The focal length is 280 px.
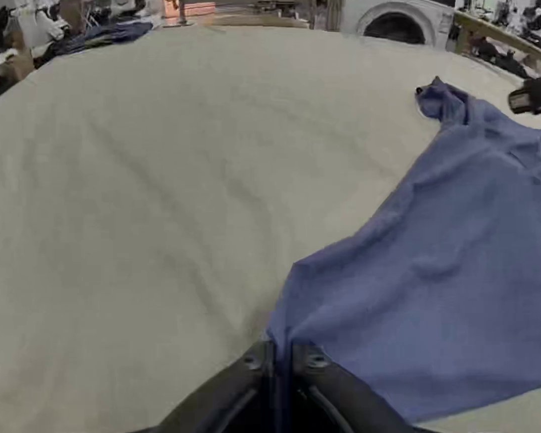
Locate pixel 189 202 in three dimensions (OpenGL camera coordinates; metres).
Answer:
(-0.070, 0.012, -0.238)

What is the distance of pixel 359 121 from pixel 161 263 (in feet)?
0.992

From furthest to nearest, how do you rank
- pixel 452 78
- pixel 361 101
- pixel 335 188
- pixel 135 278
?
pixel 452 78 > pixel 361 101 > pixel 335 188 > pixel 135 278

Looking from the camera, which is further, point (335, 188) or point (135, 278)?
point (335, 188)

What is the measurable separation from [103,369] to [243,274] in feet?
0.372

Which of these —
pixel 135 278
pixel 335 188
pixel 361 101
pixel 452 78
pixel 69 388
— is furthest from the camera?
pixel 452 78

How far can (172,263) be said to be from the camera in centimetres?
19.4

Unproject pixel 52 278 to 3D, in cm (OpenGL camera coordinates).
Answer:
(-16.9, -4.8, -17.5)

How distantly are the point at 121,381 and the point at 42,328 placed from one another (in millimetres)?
76

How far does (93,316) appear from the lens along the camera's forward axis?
0.161 m

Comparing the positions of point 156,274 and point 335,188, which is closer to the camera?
point 156,274

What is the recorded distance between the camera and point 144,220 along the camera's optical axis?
220mm

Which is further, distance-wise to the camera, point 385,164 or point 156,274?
point 385,164

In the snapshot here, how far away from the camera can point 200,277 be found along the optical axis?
0.618ft

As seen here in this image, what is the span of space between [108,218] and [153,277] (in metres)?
0.078

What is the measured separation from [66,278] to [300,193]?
0.208m

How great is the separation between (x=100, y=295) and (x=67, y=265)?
0.148 feet

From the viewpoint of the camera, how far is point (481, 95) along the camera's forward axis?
54.3 cm

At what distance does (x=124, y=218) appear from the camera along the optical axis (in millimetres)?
220

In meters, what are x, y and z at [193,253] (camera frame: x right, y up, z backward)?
(-0.056, -0.027, -0.202)

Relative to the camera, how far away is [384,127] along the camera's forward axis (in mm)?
351

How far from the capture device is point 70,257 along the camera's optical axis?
18.9 centimetres

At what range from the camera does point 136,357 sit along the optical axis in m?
0.147
